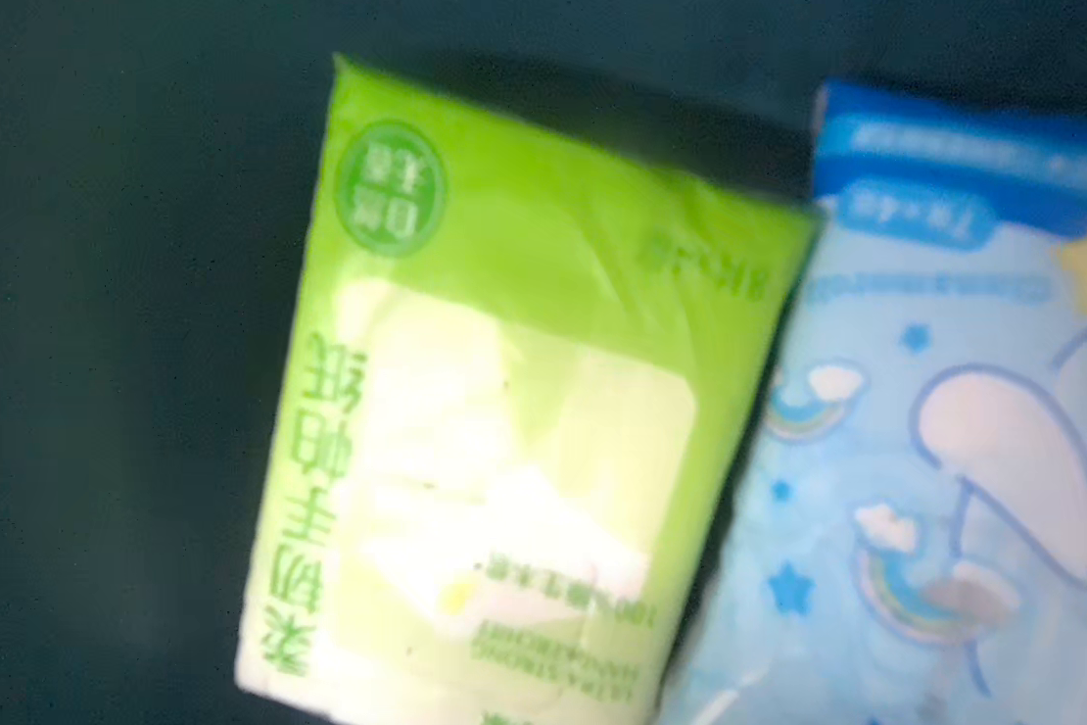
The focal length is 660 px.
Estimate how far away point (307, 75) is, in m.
0.070
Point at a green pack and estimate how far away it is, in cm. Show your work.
Position in the image: (542, 297)
Endpoints: (286, 375), (712, 513)
Span in the image = √((712 - 286)² + (513 - 375)²) = 448 px
Actual span ≈ 4.9 cm
Depth = focal length × actual span / span in the image = 660 × 4.9 / 448 = 7.2 cm
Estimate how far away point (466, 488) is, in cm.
7.1
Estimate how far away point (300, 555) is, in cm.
7.3
